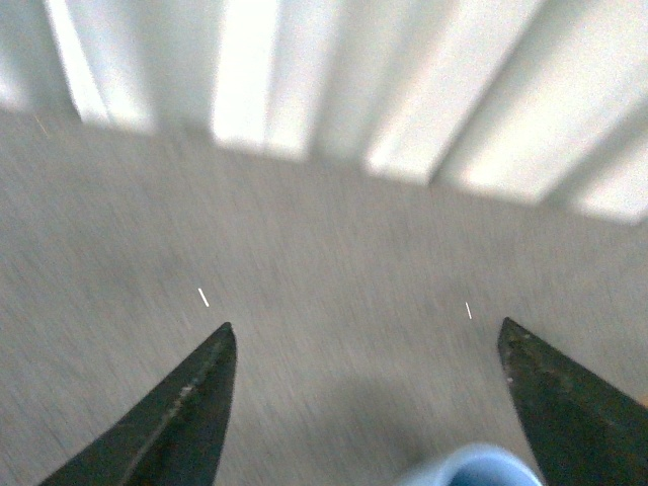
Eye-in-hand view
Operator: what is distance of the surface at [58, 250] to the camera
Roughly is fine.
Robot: About 13 in.
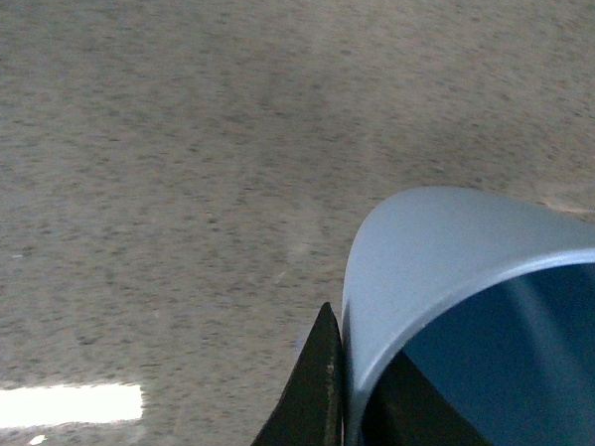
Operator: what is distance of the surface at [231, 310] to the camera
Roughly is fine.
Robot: About 9 in.
